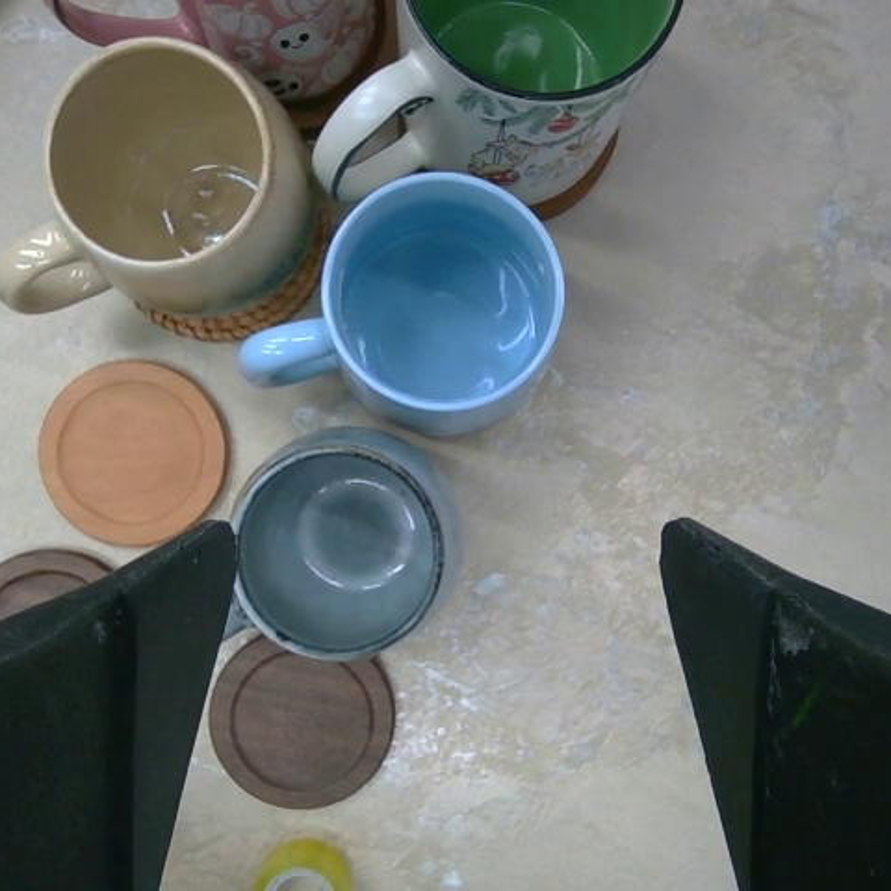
Q1. how far ahead of the gripper tips is the green mug at pixel (507, 91) along its axis
A1. 16.7 cm

Q2. what's the side-to-side gap from the fingers to the blue mug at pixel (442, 286)
A2. 0.3 cm left

Q3. Based on this wrist cam shot, is the green mug at pixel (507, 91) left of where the TCP is now?
A3. no

Q4. What is the current distance between the fingertips and the tan mug at pixel (177, 158)?
A4. 25.7 cm

